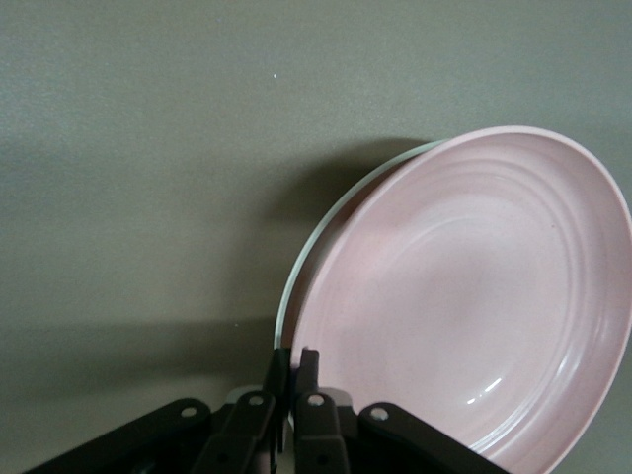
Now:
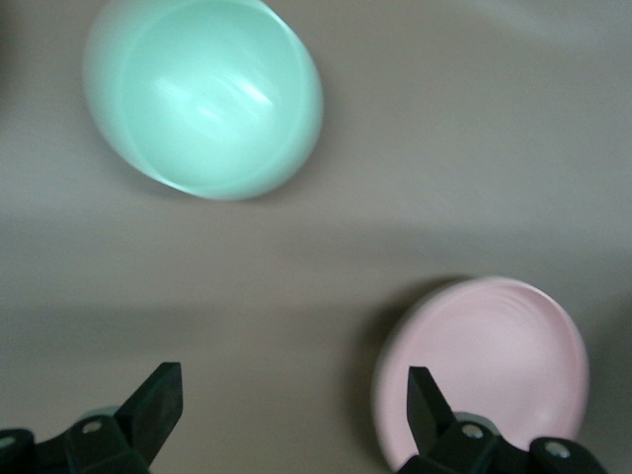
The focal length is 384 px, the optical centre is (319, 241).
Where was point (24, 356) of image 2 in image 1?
out of view
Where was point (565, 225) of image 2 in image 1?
[603, 64]
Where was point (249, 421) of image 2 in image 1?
[32, 405]
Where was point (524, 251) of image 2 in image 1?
[536, 105]
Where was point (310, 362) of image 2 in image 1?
[150, 295]
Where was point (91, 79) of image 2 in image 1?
out of view
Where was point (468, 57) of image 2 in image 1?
out of view
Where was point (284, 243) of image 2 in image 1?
[69, 45]
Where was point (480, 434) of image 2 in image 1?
on the gripper
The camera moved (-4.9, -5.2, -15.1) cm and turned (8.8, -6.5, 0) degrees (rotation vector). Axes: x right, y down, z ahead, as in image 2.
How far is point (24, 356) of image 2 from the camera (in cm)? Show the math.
Match in image 1: out of view, so can't triangulate
Depth ~ 28.6 cm
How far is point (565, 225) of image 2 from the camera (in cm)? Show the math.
Match in image 1: (603, 64)
Lens distortion: small
Without the rotation = (603, 64) rotated by (-8.8, 6.5, 0) degrees = (657, 118)
Parallax in y = 118 - 225 = -107 px
Pixels from centre = 118 - 241 = -123 px
Depth = (focal length * move down - pixels from centre * move ahead) / parallax = (384 * (-5.2) - (-123) * (-15.1)) / (-107) = (-1996.8 - 1857.3) / (-107) = -3854.1 / (-107) = 36.0 cm
